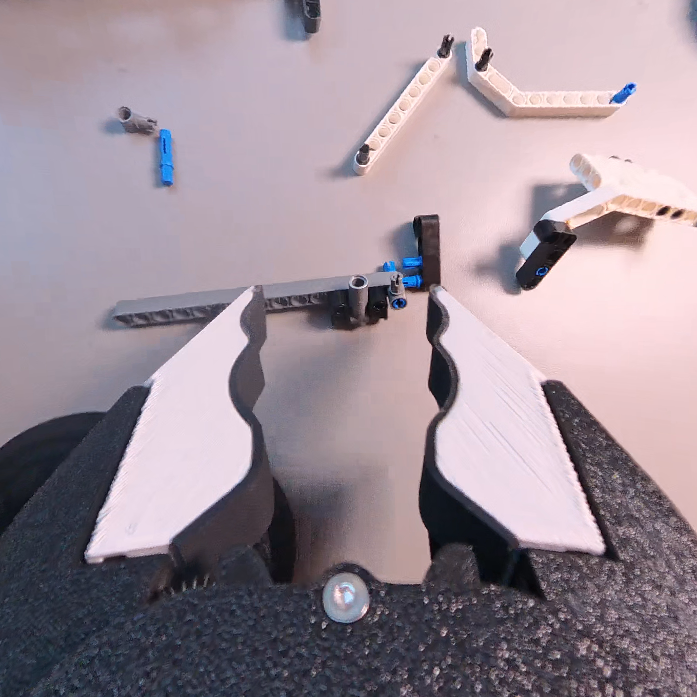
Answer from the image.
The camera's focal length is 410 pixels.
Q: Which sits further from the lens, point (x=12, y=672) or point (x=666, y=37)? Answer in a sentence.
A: Point (x=666, y=37), it's more distant.
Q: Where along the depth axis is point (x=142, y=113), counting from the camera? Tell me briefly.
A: Roughly 18.1 centimeters.
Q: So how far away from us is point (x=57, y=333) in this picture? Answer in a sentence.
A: The depth is 17.3 centimeters.
